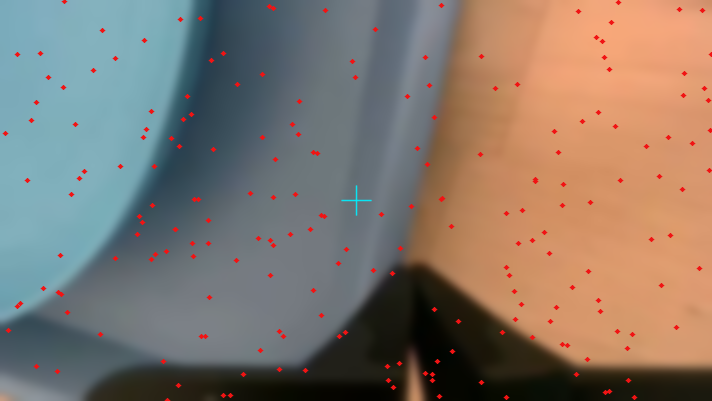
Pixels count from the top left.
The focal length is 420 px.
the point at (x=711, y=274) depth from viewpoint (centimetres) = 11.1
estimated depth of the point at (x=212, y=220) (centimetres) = 13.9
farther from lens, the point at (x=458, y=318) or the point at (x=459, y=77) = point at (x=459, y=77)
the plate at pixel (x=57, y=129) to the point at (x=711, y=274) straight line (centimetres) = 20.3
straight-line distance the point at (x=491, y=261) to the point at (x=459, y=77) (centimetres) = 5.4
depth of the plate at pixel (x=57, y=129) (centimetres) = 13.7
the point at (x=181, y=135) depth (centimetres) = 13.4
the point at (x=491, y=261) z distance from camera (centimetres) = 12.3
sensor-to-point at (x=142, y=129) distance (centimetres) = 12.9
